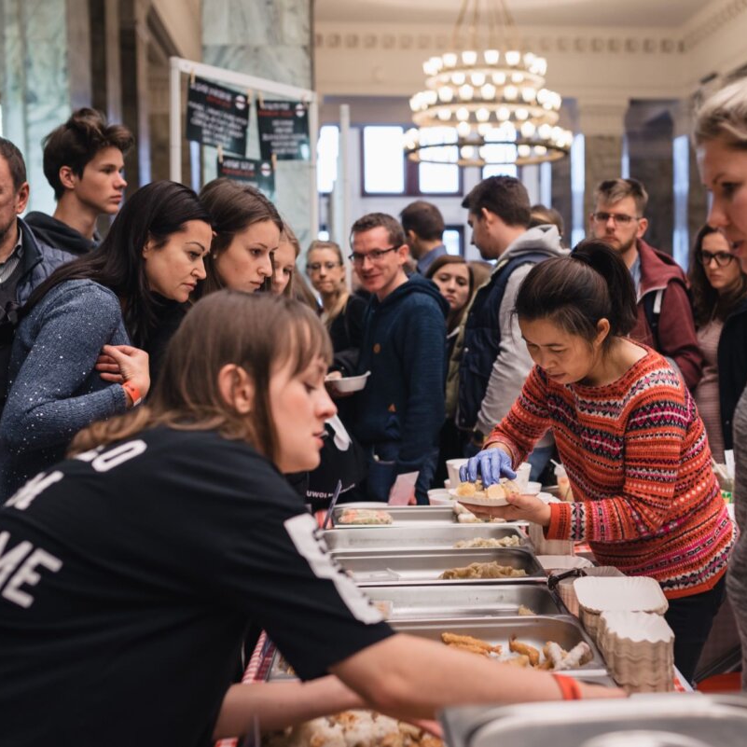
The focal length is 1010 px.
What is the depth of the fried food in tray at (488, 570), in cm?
235.9
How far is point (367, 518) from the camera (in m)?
2.826
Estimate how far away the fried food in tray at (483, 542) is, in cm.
262.5
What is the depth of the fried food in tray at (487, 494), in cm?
236.5
